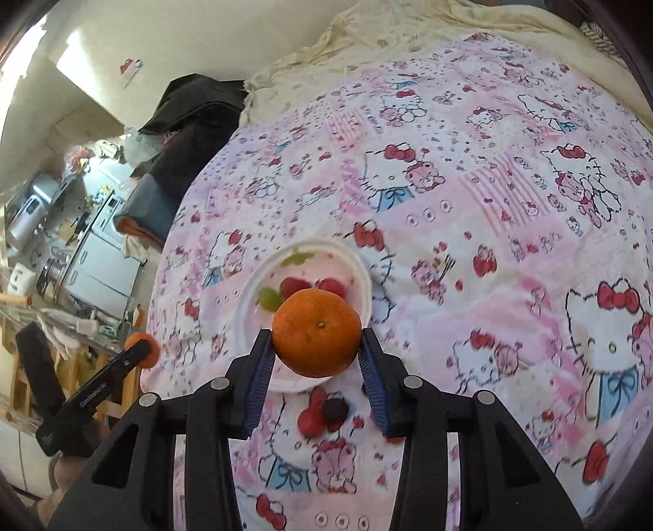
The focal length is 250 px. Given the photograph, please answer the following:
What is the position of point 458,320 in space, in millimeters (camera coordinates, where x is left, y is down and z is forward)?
(-133, 46, 205)

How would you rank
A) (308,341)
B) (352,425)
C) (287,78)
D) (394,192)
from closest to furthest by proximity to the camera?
(308,341), (352,425), (394,192), (287,78)

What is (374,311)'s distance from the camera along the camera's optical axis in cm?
25.8

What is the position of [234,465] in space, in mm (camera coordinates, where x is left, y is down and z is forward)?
(94, 225, 217)

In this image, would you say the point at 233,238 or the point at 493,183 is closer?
the point at 493,183

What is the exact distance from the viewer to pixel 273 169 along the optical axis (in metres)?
0.515

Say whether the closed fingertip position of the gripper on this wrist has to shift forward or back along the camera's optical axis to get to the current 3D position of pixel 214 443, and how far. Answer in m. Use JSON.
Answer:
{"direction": "back", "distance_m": 0.080}

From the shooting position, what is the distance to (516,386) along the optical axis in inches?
5.44

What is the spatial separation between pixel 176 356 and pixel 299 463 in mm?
318

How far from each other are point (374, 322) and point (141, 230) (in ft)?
1.963

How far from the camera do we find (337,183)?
379 mm

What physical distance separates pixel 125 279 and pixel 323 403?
279.4 cm

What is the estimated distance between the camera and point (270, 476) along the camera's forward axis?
0.196m

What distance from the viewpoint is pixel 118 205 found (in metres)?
2.202

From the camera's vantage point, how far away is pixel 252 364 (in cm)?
8.8

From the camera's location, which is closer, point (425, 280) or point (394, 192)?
point (425, 280)

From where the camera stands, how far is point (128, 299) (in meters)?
2.096

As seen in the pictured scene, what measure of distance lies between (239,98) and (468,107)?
1.193 meters

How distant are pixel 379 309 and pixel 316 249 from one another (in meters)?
0.122

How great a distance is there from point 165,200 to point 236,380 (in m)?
0.693

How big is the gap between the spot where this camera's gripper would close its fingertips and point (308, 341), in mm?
26

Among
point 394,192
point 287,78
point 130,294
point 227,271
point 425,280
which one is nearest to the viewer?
point 425,280

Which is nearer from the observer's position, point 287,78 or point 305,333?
point 305,333

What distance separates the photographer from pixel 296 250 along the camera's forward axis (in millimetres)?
348

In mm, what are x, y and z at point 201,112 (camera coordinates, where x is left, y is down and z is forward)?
(525, -729, 899)

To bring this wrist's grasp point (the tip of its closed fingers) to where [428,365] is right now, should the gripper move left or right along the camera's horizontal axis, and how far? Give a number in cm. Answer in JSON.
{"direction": "right", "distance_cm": 9.7}

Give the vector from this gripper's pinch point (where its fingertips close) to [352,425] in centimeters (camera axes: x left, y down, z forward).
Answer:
(-3.3, 11.0, 7.9)
